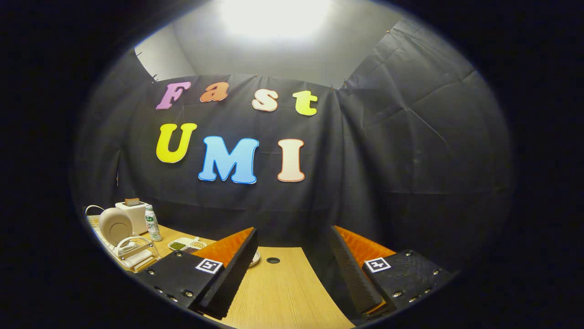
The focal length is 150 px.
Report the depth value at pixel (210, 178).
74.7 cm.
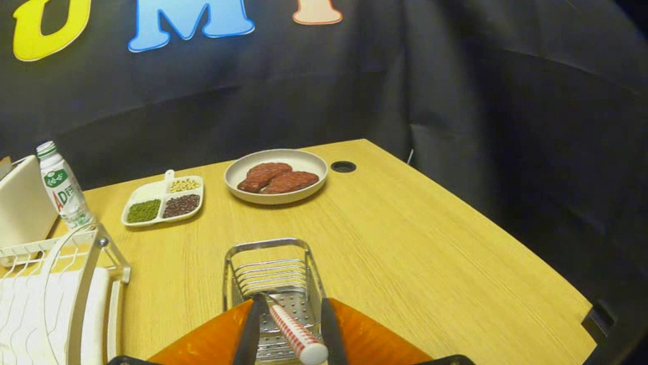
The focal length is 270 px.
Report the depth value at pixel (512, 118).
60.4 cm.
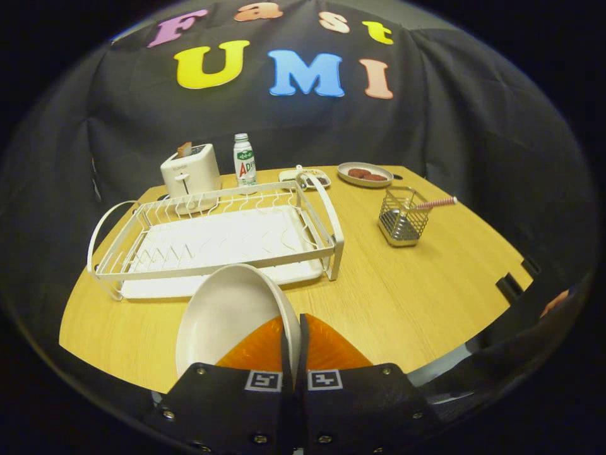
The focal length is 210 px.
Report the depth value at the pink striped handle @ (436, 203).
28.7 cm.
